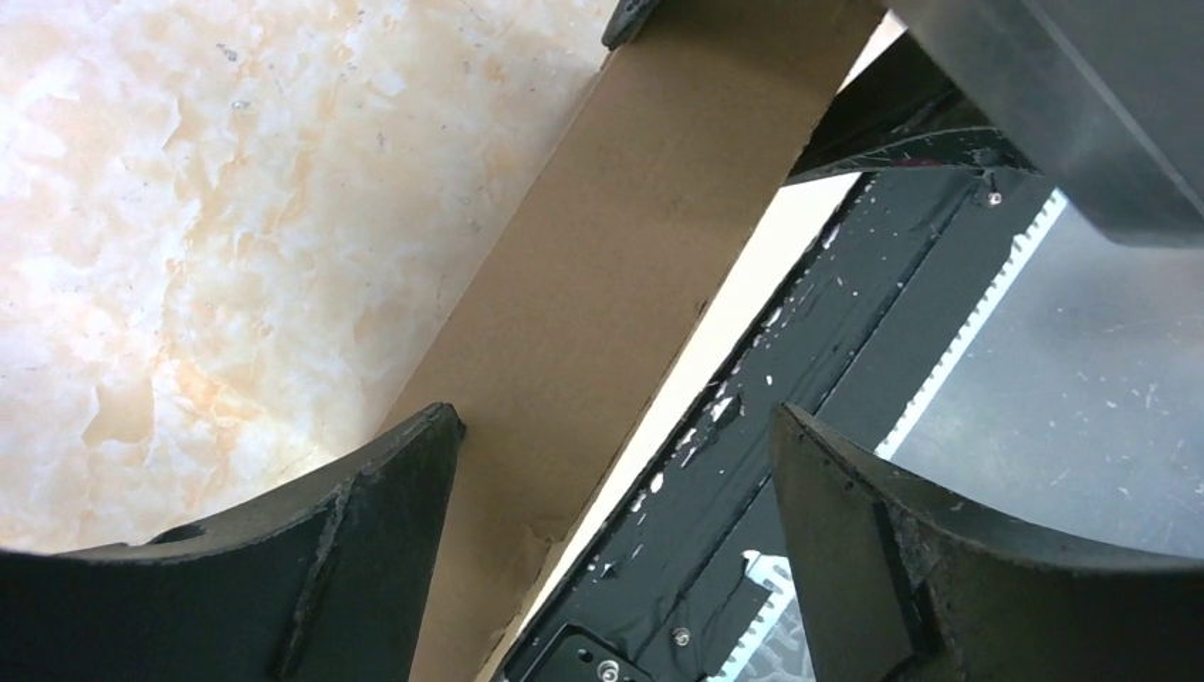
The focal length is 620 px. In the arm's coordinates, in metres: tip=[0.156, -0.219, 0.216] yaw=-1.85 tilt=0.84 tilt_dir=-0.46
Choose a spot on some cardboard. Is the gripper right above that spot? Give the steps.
Cardboard: pixel (562, 337)
Going straight down, the gripper lands at: (611, 420)
Gap right in the image ≈ -0.011 m
Gap up in the image ≈ 0.020 m
Image right, in the arm's axes = (cos(yaw), sin(yaw)) = (cos(-1.85), sin(-1.85)) = (-0.276, -0.961)
Image up, in the arm's axes = (-sin(yaw), cos(yaw)) = (0.961, -0.276)
Move = gap right * image right + gap up * image up = -0.011 * (-0.276, -0.961) + 0.020 * (0.961, -0.276) = (0.022, 0.005) m
Target = tip + move = (0.156, -0.219) + (0.022, 0.005) = (0.178, -0.214) m
Distance to move = sqrt(0.022^2 + 0.005^2) = 0.023 m
Lined up (within 0.02 m)? 0.023 >= 0.02, so no
